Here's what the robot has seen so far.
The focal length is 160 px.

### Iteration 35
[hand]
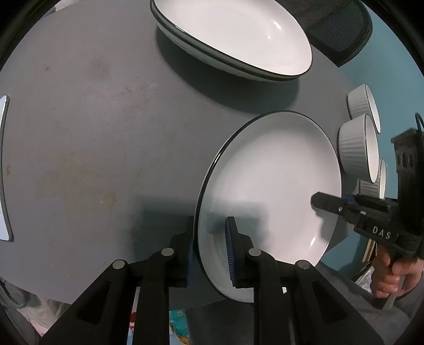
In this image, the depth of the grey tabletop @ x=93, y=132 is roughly 3.5 inches.

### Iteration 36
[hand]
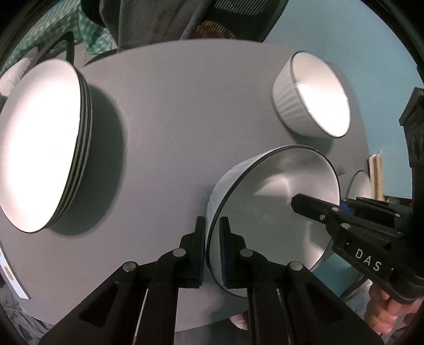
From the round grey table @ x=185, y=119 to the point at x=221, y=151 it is 2.3 inches.
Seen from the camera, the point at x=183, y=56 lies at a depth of 7.1 inches.
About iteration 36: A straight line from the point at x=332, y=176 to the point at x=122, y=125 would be 8.9 inches long.

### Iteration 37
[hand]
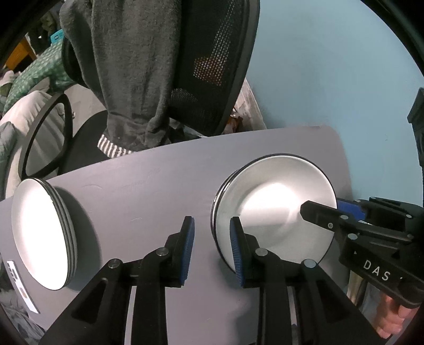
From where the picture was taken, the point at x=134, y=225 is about 8.6 inches away.
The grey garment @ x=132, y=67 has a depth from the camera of 10.0 inches.
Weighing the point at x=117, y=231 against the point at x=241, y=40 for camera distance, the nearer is the point at x=241, y=40.
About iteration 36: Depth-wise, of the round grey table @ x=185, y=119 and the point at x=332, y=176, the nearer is the point at x=332, y=176.

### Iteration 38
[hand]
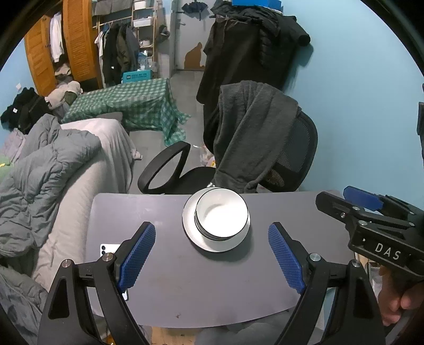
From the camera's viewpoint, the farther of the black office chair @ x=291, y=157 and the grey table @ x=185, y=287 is the black office chair.
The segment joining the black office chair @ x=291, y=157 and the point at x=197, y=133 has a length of 44.1 inches.
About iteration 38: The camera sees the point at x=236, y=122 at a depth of 22.2 inches.
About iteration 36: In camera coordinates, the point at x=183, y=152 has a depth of 7.4 inches.
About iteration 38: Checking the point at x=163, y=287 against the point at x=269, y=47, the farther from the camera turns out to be the point at x=269, y=47.
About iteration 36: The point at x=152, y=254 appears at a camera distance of 7.2 inches.
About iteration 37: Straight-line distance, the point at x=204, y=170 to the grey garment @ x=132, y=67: 10.8 inches.
